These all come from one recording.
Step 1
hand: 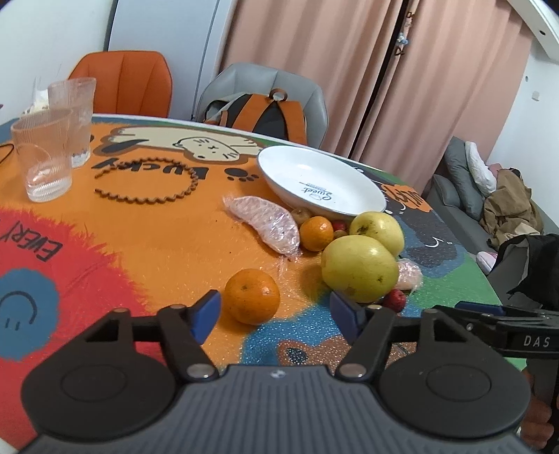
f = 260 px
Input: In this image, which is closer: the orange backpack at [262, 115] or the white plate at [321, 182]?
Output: white plate
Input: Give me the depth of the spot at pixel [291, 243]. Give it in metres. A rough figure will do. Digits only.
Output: 0.27
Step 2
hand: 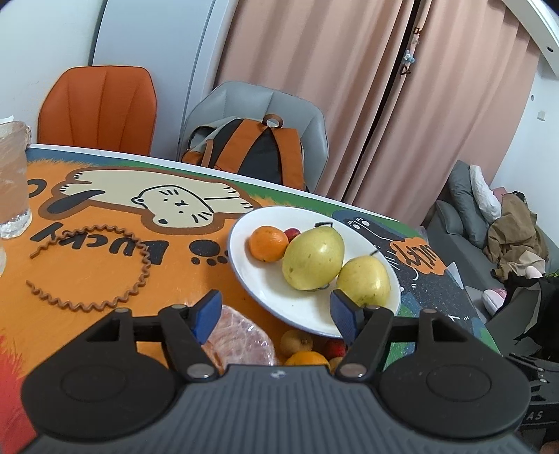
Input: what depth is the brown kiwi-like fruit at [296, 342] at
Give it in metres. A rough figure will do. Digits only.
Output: 0.20
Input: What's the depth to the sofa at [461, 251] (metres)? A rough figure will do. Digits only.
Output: 1.47
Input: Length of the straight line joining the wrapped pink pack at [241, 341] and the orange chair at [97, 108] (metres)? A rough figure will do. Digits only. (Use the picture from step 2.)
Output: 1.00
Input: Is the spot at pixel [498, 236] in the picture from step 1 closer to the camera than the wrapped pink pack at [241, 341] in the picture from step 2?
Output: No
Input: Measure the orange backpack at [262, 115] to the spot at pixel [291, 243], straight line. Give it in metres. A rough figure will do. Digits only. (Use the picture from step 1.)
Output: 0.66
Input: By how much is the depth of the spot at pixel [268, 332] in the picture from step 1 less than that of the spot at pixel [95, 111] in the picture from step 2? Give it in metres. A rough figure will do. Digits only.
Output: 0.53
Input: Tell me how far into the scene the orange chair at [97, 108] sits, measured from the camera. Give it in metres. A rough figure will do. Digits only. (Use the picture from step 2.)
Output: 0.72
